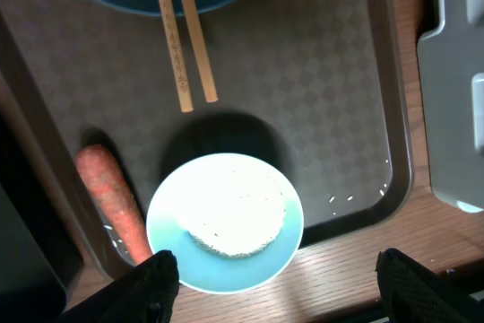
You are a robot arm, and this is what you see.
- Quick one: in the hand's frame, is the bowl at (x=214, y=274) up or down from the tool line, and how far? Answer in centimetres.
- down by 12.3 centimetres
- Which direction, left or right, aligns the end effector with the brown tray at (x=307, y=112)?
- right
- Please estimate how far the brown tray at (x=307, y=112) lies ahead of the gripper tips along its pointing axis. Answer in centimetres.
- 18.0 centimetres
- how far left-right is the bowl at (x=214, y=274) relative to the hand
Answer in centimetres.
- left by 5.1 centimetres
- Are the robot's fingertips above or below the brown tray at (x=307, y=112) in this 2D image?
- below
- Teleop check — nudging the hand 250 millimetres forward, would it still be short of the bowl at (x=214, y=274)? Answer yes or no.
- no
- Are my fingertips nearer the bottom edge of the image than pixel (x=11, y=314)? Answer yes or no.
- no
